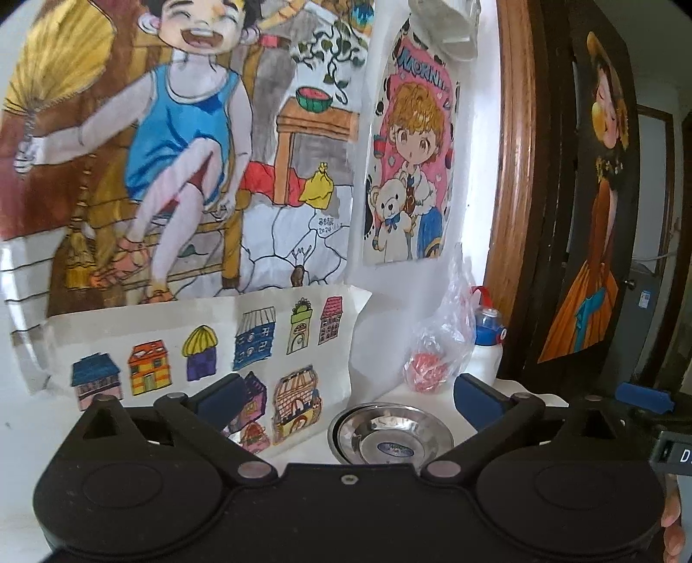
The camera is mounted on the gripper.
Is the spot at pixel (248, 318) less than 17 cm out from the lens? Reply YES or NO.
NO
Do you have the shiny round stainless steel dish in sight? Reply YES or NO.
YES
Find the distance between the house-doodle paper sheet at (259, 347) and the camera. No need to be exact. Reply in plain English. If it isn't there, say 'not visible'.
The depth of the house-doodle paper sheet at (259, 347) is 34 cm.
